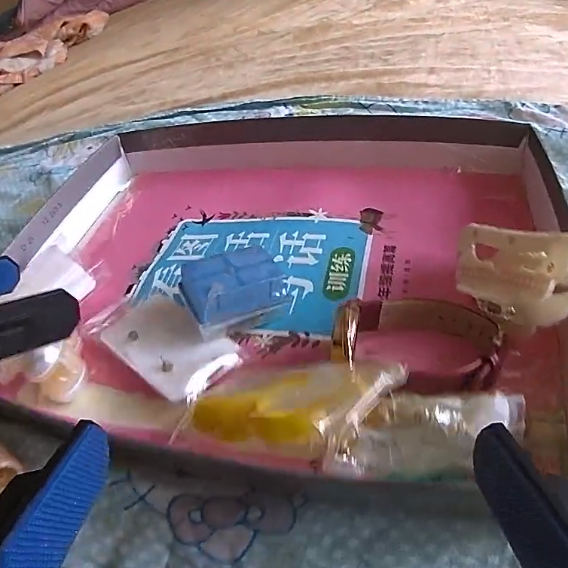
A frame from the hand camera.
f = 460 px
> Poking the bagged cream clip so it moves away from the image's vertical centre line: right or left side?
left
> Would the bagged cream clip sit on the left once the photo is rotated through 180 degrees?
yes
